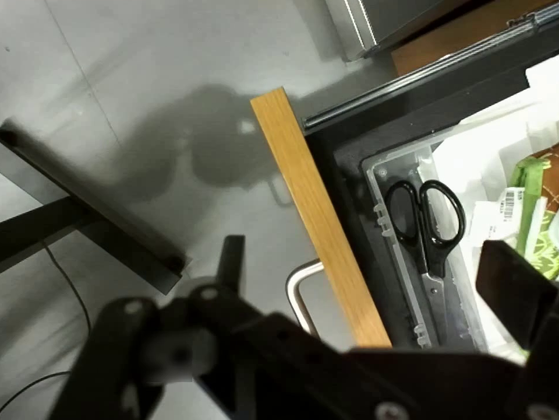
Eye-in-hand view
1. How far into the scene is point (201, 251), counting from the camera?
1.143 metres.
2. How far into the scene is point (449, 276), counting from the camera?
0.327 metres.
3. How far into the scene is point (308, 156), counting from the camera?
0.237 metres.
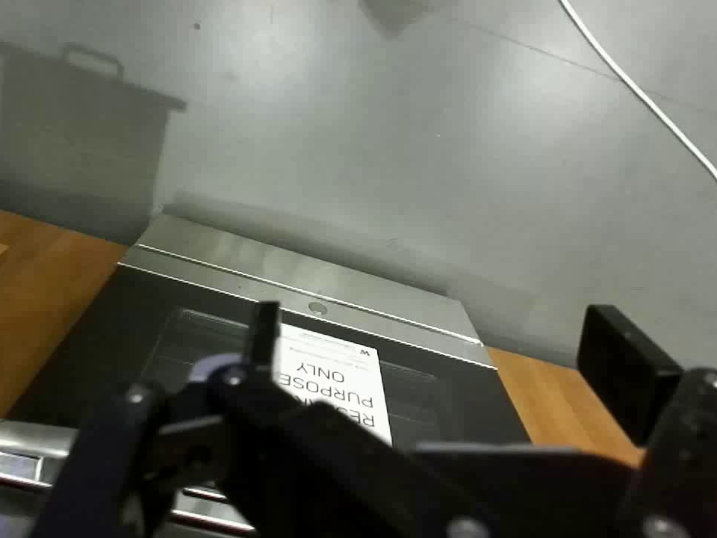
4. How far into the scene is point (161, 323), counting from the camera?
0.867 metres.
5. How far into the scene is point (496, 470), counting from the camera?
0.093 metres.
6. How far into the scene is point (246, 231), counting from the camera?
1.321 metres.
